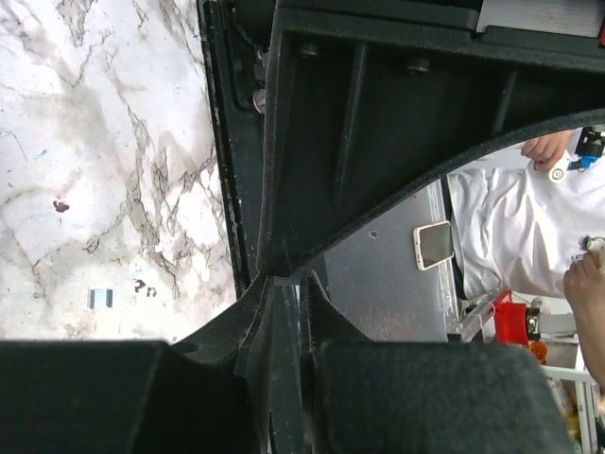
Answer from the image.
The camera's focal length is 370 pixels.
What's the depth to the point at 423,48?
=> 89 millimeters from the camera.
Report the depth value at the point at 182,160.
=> 330 millimeters from the camera.
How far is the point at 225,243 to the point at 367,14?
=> About 292 millimeters.
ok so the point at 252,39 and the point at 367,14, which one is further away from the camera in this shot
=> The point at 252,39, I'd say.
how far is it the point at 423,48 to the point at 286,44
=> About 36 millimeters.
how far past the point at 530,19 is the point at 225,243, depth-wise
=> Around 273 millimeters deeper.
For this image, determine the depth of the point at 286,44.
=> Depth: 100 millimeters.
